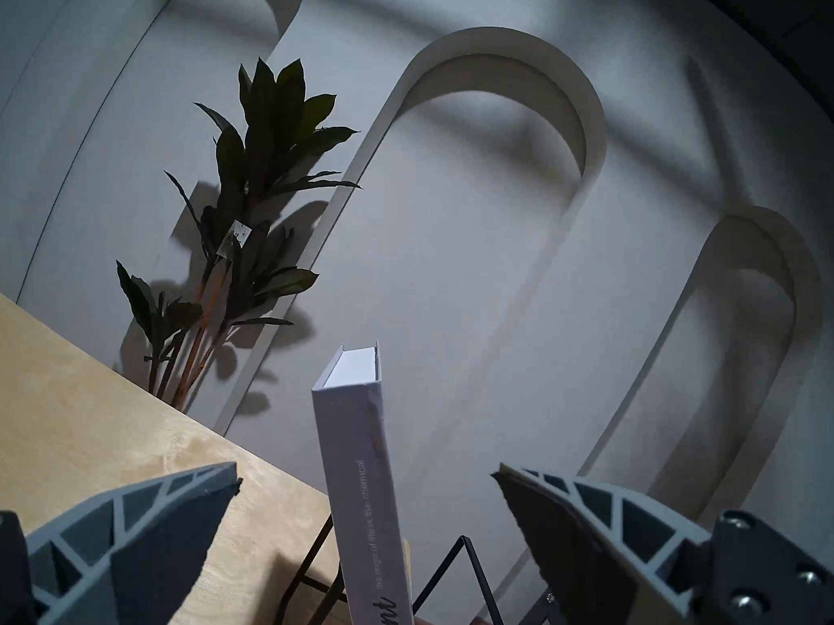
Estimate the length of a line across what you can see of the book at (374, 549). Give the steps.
Physical size ≈ 3.1 cm
Edge pixels: (339, 554), (403, 545)
Size in pixels = √((403 − 339)² + (554 − 545)²) = 65 px
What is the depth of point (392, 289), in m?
1.59
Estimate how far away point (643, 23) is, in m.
1.24
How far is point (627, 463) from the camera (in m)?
1.59
